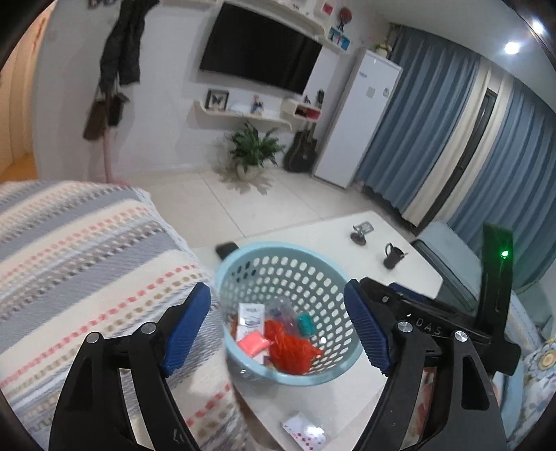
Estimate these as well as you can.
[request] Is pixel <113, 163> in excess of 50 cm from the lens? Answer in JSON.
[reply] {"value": true}
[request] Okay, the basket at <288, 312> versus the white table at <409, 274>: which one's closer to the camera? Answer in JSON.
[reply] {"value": "basket"}
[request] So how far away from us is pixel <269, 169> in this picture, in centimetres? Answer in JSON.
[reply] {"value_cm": 230}
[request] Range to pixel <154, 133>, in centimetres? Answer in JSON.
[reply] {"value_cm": 133}
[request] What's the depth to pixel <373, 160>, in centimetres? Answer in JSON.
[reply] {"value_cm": 240}
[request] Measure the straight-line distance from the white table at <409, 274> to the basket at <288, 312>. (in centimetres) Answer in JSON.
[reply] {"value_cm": 83}
